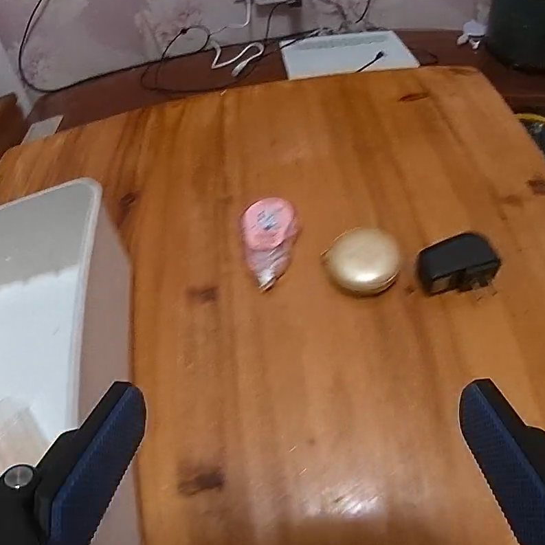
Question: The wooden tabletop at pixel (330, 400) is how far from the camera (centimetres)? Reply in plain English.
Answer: In this image, the depth of the wooden tabletop at pixel (330, 400) is roughly 26.7 cm.

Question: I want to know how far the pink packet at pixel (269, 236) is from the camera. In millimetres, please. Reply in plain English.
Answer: Relative to the camera, the pink packet at pixel (269, 236) sits at a depth of 326 mm.

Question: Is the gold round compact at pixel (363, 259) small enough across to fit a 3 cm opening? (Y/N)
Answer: N

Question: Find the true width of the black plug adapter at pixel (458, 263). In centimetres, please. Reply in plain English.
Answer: Measured across, the black plug adapter at pixel (458, 263) comes to 4.1 cm.

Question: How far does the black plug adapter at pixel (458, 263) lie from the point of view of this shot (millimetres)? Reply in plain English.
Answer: The black plug adapter at pixel (458, 263) is at a depth of 289 mm.

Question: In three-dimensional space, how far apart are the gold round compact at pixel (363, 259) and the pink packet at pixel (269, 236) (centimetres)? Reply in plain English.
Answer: The vector from the gold round compact at pixel (363, 259) to the pink packet at pixel (269, 236) has a length of 7.5 cm.

